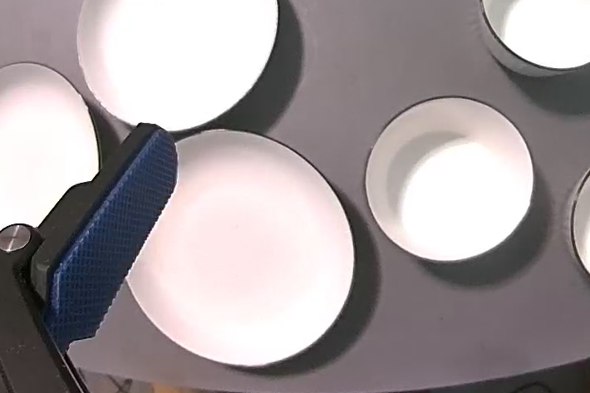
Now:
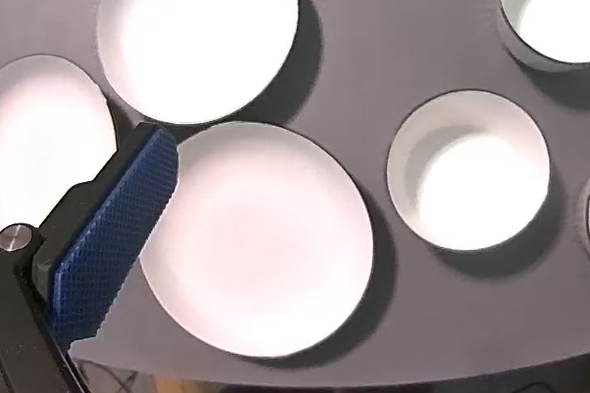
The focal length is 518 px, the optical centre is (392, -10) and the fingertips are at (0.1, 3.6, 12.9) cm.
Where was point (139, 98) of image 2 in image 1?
[120, 106]
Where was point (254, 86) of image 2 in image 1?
[234, 93]
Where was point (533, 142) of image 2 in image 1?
[517, 149]
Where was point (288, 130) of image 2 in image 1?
[268, 139]
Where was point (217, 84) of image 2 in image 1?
[199, 90]
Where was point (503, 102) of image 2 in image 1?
[486, 109]
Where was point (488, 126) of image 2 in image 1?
[470, 133]
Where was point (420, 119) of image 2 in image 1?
[401, 126]
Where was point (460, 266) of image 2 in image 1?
[443, 275]
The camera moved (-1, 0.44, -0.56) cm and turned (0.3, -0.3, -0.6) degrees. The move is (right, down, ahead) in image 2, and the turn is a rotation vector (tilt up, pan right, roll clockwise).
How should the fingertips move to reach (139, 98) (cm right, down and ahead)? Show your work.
Same point in image 1: (120, 106)
Lens distortion: too large to triangulate
Depth by eye ≈ 28.4 cm
Right of the camera ≈ -15.5 cm
Down from the camera ≈ 6.6 cm
From the fingertips = (right, down, depth) - fingertips = (-15.5, 6.6, 28.4) - (0.1, 3.6, 12.9) = (-15.6, 3.0, 15.5) cm
Between the fingers? no
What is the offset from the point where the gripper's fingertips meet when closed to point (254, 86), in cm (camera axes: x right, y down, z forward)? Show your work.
Same point in image 1: (234, 93)
Lens distortion: too large to triangulate
Depth by eye ≈ 28.8 cm
Right of the camera ≈ -8.0 cm
Down from the camera ≈ 5.6 cm
From the fingertips = (right, down, depth) - fingertips = (-8.0, 5.6, 28.8) - (0.1, 3.6, 12.9) = (-8.1, 2.0, 15.9) cm
Between the fingers? no
